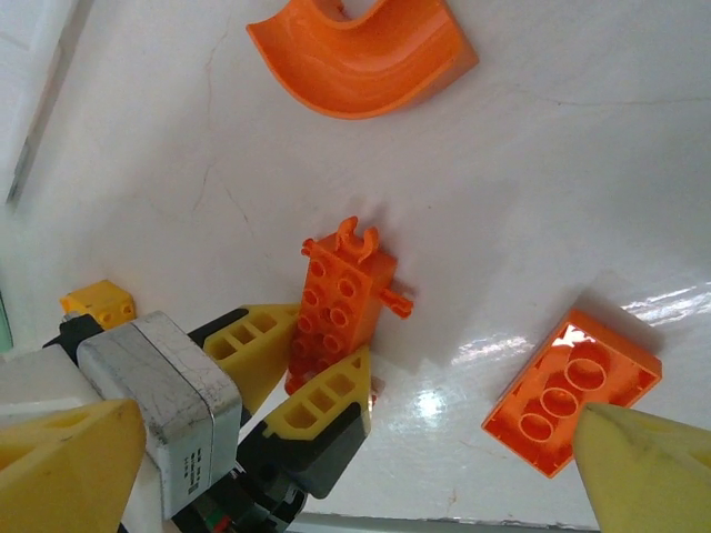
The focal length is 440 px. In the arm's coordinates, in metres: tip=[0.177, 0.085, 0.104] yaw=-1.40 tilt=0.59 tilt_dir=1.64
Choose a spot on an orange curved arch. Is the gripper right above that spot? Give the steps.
Orange curved arch: pixel (363, 67)
Spot straight below the gripper: (496, 272)
Gap right in the image ≈ -0.054 m
Gap up in the image ≈ 0.071 m
Image right, in the arm's axes = (cos(yaw), sin(yaw)) = (cos(-1.40), sin(-1.40)) = (0.170, -0.985)
Image up, in the arm's axes = (-sin(yaw), cos(yaw)) = (0.985, 0.170)
Move = gap right · image right + gap up · image up = -0.054 · (0.170, -0.985) + 0.071 · (0.985, 0.170) = (0.061, 0.065) m
Goal = tip + move = (0.177, 0.085) + (0.061, 0.065) = (0.238, 0.150) m
Length of the move = √(0.061² + 0.065²) = 0.089 m
Lined up (within 0.02 m)? 0.089 ≥ 0.02, so no
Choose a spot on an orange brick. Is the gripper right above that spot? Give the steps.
Orange brick: pixel (586, 363)
Spot straight below the gripper: (496, 272)
Gap right in the image ≈ 0.036 m
Gap up in the image ≈ -0.021 m
Image right, in the arm's axes = (cos(yaw), sin(yaw)) = (cos(-1.40), sin(-1.40)) = (0.170, -0.985)
Image up, in the arm's axes = (-sin(yaw), cos(yaw)) = (0.985, 0.170)
Move = gap right · image right + gap up · image up = 0.036 · (0.170, -0.985) + (-0.021) · (0.985, 0.170) = (-0.015, -0.039) m
Goal = tip + move = (0.177, 0.085) + (-0.015, -0.039) = (0.162, 0.046) m
Length of the move = √((-0.015)² + (-0.039)²) = 0.042 m
Lined up (within 0.02 m)? 0.042 ≥ 0.02, so no
